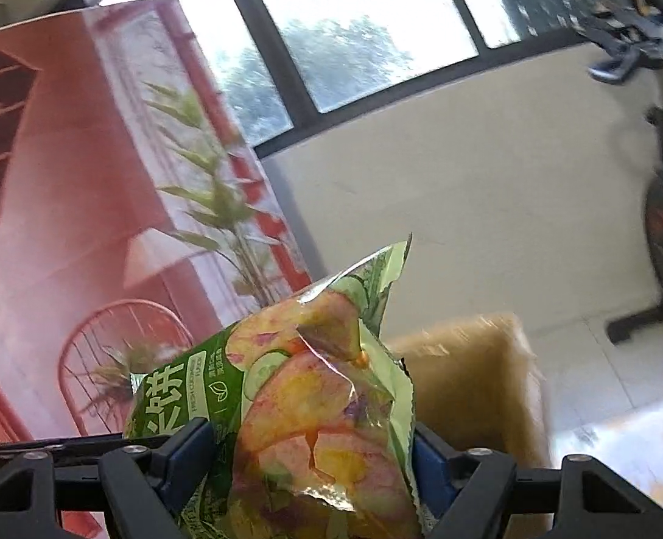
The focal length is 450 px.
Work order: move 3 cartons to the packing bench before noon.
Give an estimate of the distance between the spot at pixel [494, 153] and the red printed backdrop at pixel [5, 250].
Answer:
1.46 m
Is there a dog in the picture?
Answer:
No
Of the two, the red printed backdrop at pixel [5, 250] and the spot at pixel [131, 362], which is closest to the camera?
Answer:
the red printed backdrop at pixel [5, 250]
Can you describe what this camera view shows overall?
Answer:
A black gripper holds a shiny green food package in the foreground, with a cardboard box just behind it. A large printed panel showing a reddish wall, a plant and a round-backed chair stands on the left. Behind are a pale wall with dark-framed windows, and part of a dark piece of equipment on the right.
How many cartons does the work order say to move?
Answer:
The work order says to move 3 cartons.
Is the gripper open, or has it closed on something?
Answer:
Closed on an item
